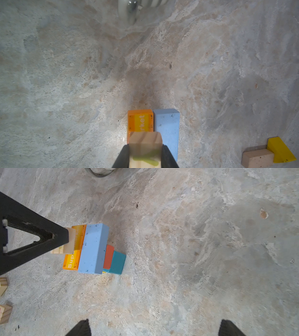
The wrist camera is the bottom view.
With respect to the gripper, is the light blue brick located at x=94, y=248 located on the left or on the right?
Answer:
Left.
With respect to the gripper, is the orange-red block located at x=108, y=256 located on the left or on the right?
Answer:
Left.
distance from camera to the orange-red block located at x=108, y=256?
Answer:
21.8 cm.
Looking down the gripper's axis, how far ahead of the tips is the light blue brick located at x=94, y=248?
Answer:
11.3 cm.
